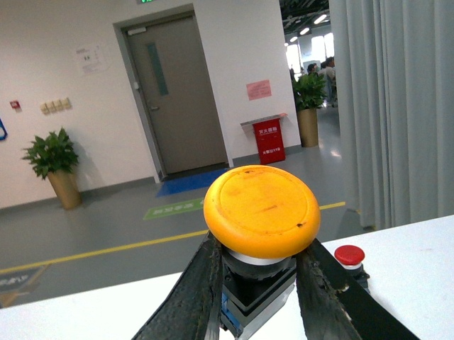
how far away is the red-capped switch from the camera in this shot
Use centimeters. A rough figure will do.
Answer:
37 cm
Check whether the yellow button measures more than 6 cm from side to side.
Answer:
no
Distance from camera: which is greater, the white table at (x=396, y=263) or the yellow button?
Answer:
the white table
